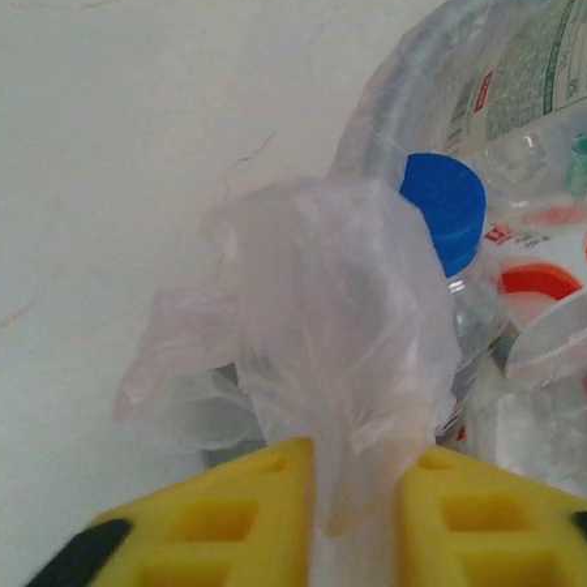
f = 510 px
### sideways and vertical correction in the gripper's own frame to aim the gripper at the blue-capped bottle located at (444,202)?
0.023 m to the right; 0.033 m up

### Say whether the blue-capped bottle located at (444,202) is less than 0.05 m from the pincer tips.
nope

